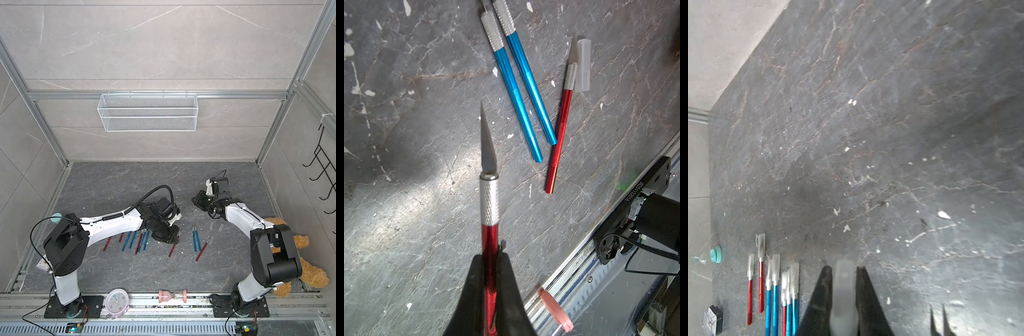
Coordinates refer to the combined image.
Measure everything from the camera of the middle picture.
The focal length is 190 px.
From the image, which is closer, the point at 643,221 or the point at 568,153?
the point at 568,153

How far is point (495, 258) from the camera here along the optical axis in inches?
3.33

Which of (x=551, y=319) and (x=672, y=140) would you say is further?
(x=672, y=140)

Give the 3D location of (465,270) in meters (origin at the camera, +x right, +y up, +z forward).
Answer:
(-0.042, -0.085, 0.166)

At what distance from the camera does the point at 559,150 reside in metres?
0.184

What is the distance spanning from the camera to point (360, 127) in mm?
93

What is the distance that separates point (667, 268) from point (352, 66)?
792 mm

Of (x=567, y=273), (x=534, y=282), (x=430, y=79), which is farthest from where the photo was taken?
(x=567, y=273)

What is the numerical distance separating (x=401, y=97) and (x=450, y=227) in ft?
0.307

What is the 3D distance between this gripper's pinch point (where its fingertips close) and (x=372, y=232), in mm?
80

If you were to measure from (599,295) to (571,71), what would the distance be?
361mm

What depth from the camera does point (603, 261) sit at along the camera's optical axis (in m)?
0.311

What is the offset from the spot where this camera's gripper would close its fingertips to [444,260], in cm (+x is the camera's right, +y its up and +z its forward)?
(-4.4, -2.3, 5.4)

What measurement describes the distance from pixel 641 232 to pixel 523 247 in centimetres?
21.5

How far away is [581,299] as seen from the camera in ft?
1.055

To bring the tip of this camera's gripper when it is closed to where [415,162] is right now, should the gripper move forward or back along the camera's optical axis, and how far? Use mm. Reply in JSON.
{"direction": "forward", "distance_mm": 19}

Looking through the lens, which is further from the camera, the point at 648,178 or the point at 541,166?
the point at 648,178

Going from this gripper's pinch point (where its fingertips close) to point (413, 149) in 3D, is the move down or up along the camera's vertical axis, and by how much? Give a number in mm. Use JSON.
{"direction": "up", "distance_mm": 58}

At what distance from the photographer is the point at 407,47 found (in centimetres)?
9.6

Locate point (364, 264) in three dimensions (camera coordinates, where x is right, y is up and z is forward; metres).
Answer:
(-0.096, -0.059, 0.114)

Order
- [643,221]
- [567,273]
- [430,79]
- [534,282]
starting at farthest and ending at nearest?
1. [643,221]
2. [567,273]
3. [534,282]
4. [430,79]

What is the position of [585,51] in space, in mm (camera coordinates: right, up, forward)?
(63, 95, 168)

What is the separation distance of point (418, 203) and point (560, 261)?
7.94 inches

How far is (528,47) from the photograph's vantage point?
0.141 m

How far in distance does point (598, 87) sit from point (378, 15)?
0.638ft

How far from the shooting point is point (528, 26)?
0.136m

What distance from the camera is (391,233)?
0.119 m
